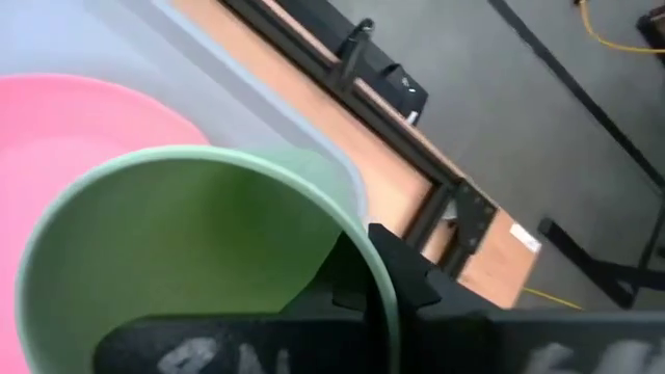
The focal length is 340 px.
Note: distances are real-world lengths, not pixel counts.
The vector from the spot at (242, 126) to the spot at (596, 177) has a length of 209 centimeters.
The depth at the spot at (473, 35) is 148 centimeters.
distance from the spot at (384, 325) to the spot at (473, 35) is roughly 169 centimeters
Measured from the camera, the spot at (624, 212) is 185 centimeters away.
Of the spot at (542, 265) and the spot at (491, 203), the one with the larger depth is the spot at (542, 265).
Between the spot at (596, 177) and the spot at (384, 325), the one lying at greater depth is the spot at (596, 177).
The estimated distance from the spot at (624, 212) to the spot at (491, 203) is 209 centimeters.
